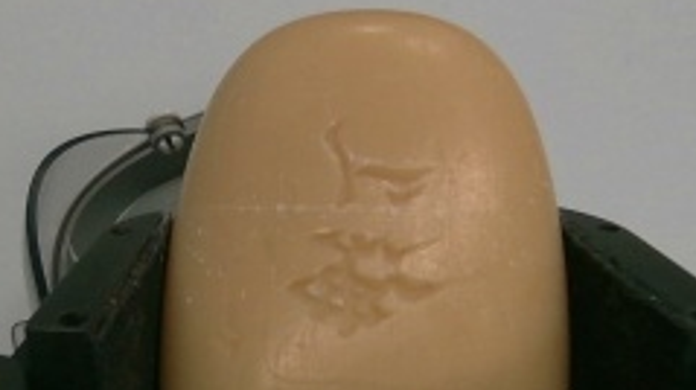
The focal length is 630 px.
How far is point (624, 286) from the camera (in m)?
0.077
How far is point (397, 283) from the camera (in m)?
0.078
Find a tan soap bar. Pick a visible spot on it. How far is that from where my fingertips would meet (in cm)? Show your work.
Where the fingertips would meet: at (342, 260), depth ≈ 11.4 cm
Tan soap bar: at (362, 379), depth ≈ 7.4 cm
Ahead = object depth - fingertip depth = 7.4 - 11.4 = -4.0 cm
Right of the fingertips ≈ -0.1 cm
Down from the fingertips ≈ 1.1 cm
Distance = √(ahead² + right² + down²) = √((-4.0)² + (-0.1)² + 1.1²) = 4.1 cm
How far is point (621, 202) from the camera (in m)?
0.220
